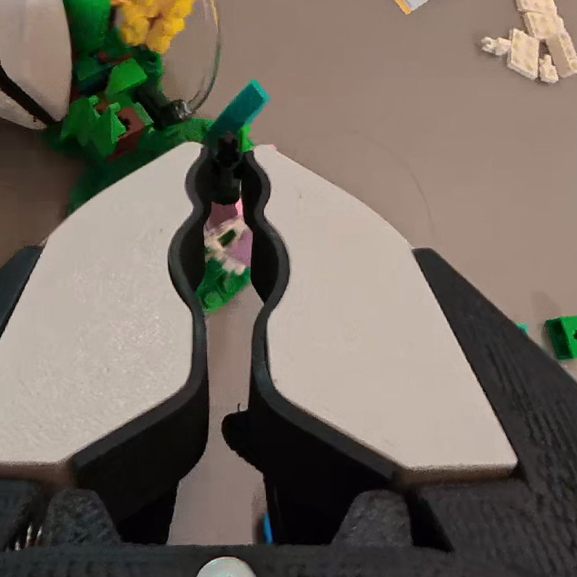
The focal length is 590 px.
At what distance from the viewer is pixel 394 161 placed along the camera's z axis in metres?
0.243

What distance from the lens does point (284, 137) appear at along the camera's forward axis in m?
0.223

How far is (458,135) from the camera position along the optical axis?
0.859 ft

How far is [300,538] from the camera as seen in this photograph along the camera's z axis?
0.191 metres

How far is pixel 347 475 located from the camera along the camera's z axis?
0.072m

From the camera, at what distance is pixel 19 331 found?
0.079 m

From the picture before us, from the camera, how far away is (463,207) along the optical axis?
25.4cm
